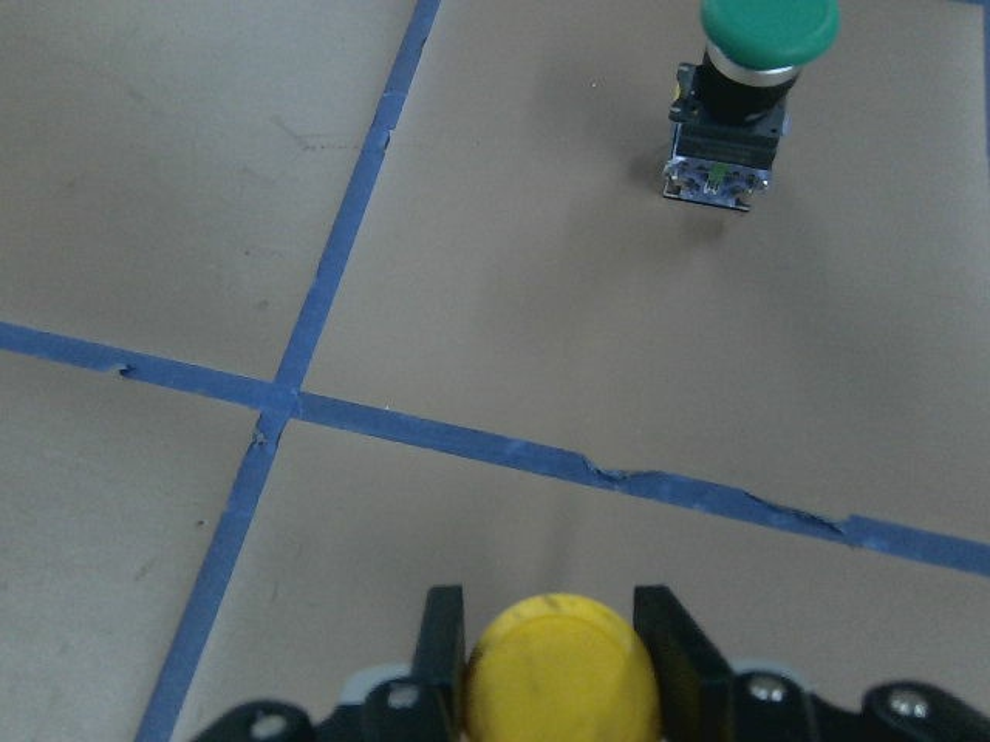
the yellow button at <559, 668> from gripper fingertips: 26mm
